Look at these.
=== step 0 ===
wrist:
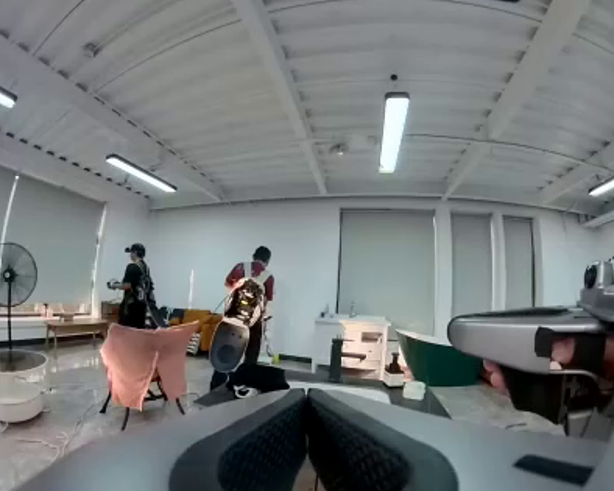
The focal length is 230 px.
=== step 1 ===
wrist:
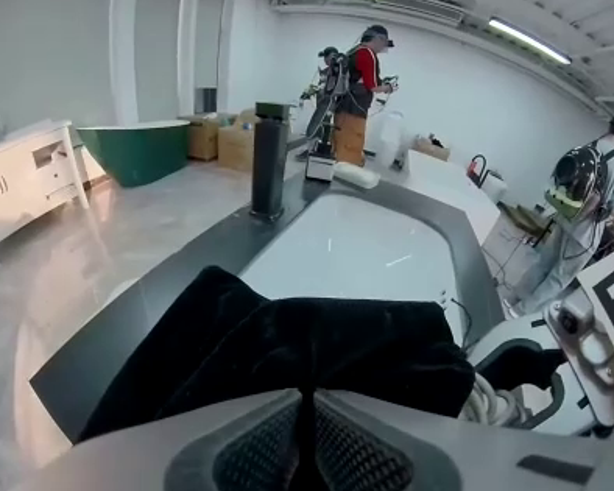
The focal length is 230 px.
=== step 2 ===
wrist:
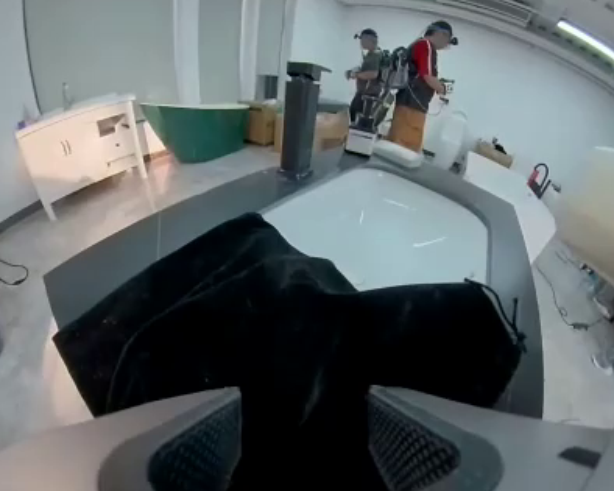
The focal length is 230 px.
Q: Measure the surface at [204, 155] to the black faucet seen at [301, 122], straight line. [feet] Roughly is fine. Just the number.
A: 8
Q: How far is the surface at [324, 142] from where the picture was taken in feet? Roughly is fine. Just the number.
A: 9
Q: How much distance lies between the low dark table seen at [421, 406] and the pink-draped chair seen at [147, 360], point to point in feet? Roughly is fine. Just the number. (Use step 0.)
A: 5
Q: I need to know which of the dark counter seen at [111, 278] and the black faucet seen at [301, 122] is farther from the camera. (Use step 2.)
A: black faucet
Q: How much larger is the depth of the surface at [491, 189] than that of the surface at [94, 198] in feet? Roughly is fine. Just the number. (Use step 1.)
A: 5
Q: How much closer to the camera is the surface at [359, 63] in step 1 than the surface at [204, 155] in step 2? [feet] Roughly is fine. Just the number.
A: 2
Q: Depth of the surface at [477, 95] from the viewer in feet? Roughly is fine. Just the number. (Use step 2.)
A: 10
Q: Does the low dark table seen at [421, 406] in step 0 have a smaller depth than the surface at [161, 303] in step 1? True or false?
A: false
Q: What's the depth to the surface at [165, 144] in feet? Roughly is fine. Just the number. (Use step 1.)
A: 7
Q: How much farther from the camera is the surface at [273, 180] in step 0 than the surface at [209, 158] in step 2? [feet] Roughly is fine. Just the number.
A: 4
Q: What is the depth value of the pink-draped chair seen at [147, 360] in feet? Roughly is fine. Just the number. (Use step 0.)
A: 4
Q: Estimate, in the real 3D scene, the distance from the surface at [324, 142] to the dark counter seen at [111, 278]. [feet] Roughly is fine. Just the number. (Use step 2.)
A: 9
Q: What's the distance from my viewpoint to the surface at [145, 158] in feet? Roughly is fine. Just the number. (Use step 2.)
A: 8
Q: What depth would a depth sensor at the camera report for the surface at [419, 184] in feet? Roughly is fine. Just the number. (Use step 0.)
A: 11
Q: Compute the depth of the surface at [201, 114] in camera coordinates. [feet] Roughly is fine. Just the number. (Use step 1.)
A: 9
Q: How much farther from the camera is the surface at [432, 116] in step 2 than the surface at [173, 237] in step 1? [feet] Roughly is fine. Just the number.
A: 7
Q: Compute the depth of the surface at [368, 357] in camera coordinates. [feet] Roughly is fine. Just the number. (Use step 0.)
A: 9
